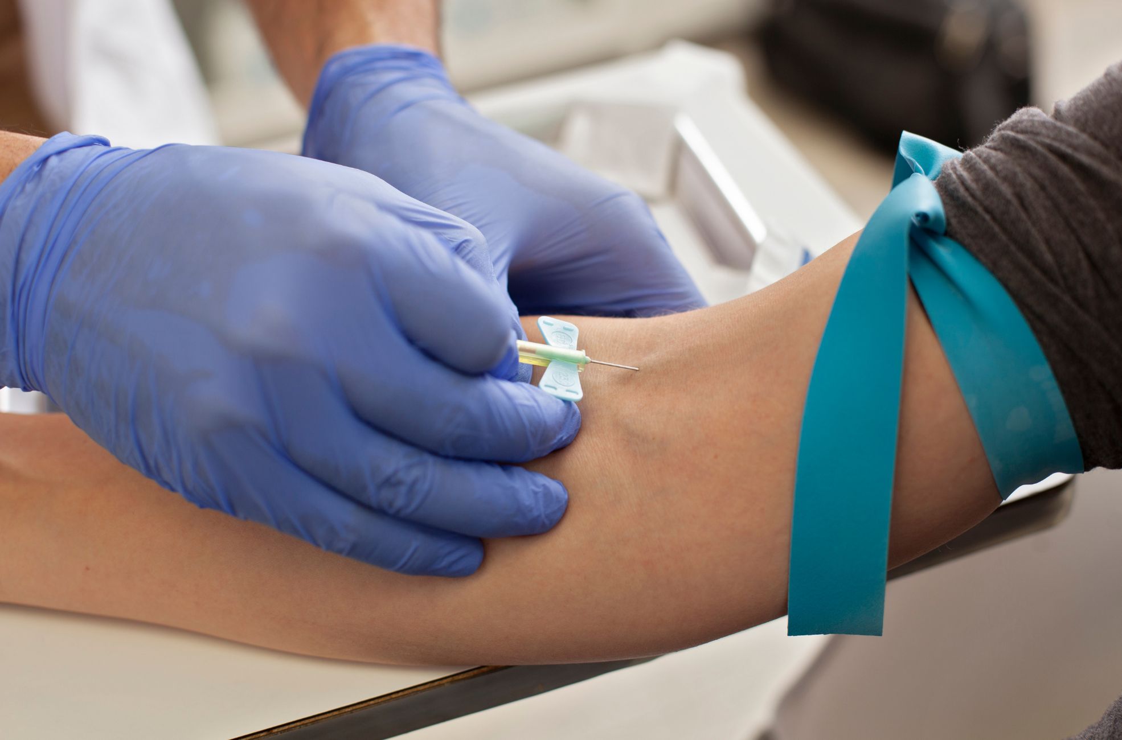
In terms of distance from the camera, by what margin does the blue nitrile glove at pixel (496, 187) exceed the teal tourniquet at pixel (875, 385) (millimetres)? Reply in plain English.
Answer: Approximately 83 mm.
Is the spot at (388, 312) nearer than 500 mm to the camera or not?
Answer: Yes
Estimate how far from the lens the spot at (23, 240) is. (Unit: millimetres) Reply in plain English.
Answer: 271 mm or so.
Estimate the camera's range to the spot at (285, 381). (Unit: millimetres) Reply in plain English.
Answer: Close to 251 mm.
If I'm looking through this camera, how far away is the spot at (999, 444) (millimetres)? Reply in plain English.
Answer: Estimated at 245 mm.
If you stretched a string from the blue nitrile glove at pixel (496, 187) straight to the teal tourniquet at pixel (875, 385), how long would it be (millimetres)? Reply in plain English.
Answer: Close to 141 mm.
